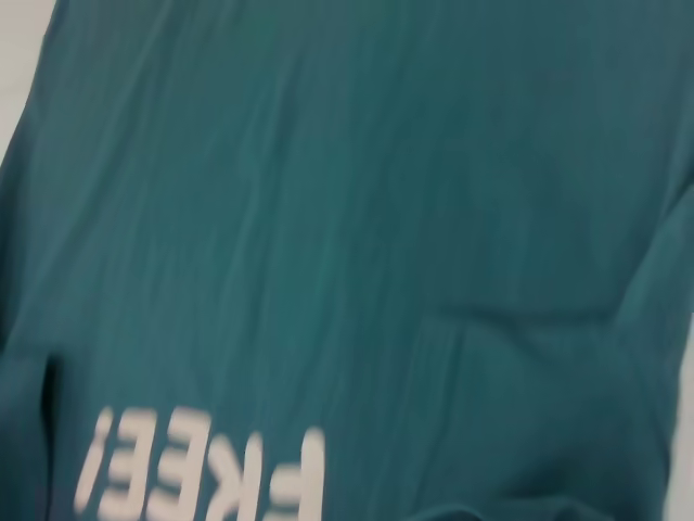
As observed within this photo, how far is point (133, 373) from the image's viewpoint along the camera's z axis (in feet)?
1.255

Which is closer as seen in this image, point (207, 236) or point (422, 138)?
point (422, 138)

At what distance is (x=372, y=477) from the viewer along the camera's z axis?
0.917 ft

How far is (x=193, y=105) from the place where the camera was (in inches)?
16.75

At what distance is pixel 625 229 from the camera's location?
0.252 meters

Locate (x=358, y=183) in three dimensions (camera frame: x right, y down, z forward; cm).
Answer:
(0.3, -4.0, 32.8)

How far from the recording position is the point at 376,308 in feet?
0.988

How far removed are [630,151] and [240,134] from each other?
222 millimetres

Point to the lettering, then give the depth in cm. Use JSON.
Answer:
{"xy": [207, 478], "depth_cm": 32.9}

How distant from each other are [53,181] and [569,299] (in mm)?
395

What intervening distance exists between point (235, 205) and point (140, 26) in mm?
207

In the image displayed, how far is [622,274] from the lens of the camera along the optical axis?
0.250m

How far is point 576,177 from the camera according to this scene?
266 mm

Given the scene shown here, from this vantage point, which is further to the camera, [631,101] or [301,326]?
[301,326]

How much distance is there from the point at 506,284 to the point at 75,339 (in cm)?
28.7

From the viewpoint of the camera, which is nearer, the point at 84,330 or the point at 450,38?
the point at 450,38

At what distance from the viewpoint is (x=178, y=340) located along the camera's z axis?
14.58 inches

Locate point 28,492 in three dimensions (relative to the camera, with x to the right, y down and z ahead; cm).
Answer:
(-19.7, 13.9, 40.2)
